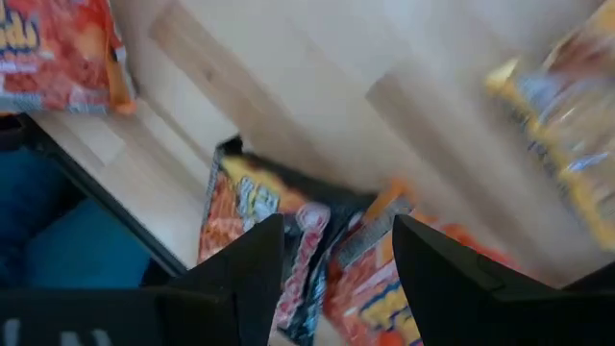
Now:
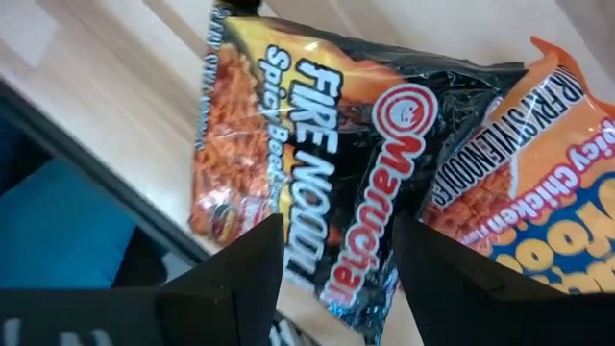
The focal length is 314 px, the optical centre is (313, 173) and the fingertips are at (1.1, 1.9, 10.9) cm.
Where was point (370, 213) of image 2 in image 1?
[297, 272]
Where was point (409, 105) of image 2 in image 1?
[315, 214]
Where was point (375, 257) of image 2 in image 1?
[302, 298]
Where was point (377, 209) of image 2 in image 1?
[300, 269]
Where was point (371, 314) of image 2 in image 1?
[302, 333]
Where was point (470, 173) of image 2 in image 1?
[359, 249]
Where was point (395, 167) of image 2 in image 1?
[308, 247]
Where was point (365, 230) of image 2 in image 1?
[295, 281]
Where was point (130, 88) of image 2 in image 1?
[163, 179]
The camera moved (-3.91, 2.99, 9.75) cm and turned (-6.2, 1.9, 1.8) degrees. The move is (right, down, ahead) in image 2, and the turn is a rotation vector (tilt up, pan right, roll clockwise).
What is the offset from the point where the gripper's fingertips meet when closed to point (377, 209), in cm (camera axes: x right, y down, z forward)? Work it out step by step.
In image 1: (300, 269)
Lens distortion: small
With the camera's turn undone = (300, 269) rotated by (6.2, -1.9, -1.8) degrees = (292, 234)
Shift in x = 292 − 377 = -85 px
Pixels from centre = 292 − 313 = -21 px
Depth = (focal length × move right − pixels from centre × move ahead) / shift = (314 × (-3.91) − (-21) × 9.75) / (-85) = (-1227.74 − (-204.75)) / (-85) = -1022.99 / (-85) = 12.0 cm
Right of the camera = (x − centre x) × depth / focal length = (377 − 313) × 12.0 / 314 = 2.4 cm
Down from the camera = (y − centre y) × depth / focal length = (209 − 173) × 12.0 / 314 = 1.4 cm
Offset = (right, down, depth) − fingertips = (2.4, 1.4, 12.0) − (1.1, 1.9, 10.9) = (1.3, -0.5, 1.1) cm
Between the fingers? maybe
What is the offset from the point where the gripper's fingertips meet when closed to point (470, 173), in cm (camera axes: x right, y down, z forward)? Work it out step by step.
In image 1: (359, 249)
Lens distortion: small
With the camera's turn undone = (359, 249) rotated by (6.2, -1.9, -1.8) degrees = (349, 212)
Shift in x = 349 − 470 = -121 px
Pixels from centre = 349 − 313 = 36 px
Depth = (focal length × move right − pixels from centre × move ahead) / shift = (314 × (-3.91) − 36 × 9.75) / (-121) = (-1227.74 − 351) / (-121) = -1578.74 / (-121) = 13.0 cm
Right of the camera = (x − centre x) × depth / focal length = (470 − 313) × 13.0 / 314 = 6.5 cm
Down from the camera = (y − centre y) × depth / focal length = (173 − 173) × 13.0 / 314 = 0.0 cm
Offset = (right, down, depth) − fingertips = (6.5, 0.0, 13.0) − (1.1, 1.9, 10.9) = (5.4, -1.9, 2.1) cm
Between the fingers? no
